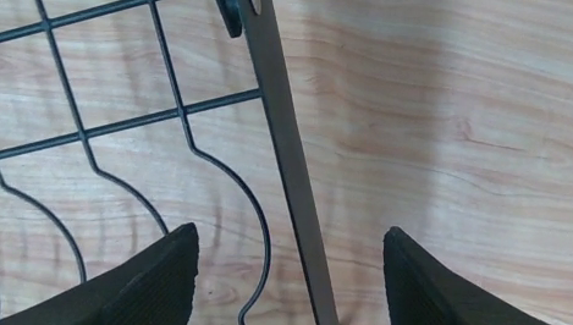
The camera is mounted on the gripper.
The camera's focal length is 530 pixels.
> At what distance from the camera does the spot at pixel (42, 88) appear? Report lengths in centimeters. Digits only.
20.1
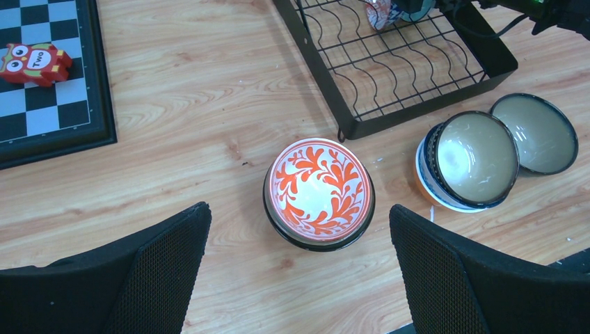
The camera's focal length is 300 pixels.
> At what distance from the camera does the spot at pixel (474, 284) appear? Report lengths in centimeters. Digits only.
7.6
